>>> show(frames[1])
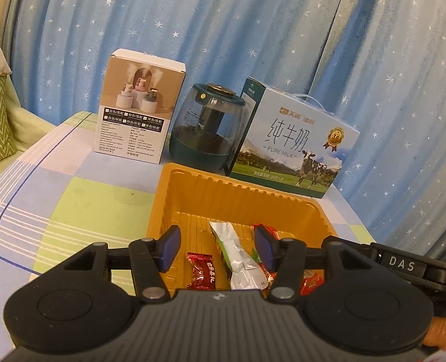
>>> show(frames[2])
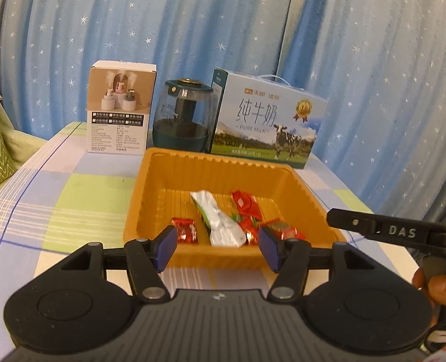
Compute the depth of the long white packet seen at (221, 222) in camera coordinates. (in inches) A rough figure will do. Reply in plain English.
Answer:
12 in from the camera.
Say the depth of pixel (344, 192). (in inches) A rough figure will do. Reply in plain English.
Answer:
Roughly 21 in.
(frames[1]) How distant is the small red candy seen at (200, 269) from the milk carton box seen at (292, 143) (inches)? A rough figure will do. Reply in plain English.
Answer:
12 in
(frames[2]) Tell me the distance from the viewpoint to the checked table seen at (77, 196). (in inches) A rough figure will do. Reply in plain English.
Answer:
Maybe 12 in.
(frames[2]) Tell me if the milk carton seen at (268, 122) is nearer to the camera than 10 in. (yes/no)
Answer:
No
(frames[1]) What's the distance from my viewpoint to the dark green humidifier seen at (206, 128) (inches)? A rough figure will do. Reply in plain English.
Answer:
The camera is 15 in from the dark green humidifier seen at (206, 128).
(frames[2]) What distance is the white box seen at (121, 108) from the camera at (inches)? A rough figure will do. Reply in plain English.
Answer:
I'd estimate 15 in.
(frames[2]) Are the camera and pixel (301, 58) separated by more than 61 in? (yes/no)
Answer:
No
